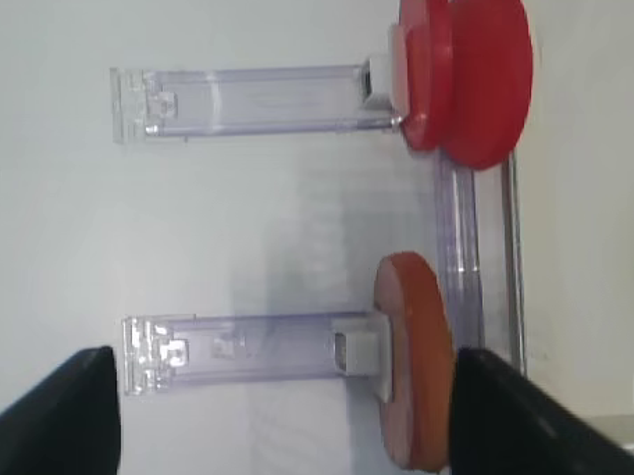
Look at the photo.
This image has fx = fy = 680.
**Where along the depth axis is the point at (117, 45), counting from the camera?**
34.9 centimeters

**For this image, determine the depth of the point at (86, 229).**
34.6 centimeters

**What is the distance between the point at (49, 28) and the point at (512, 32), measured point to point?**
22.9 centimeters

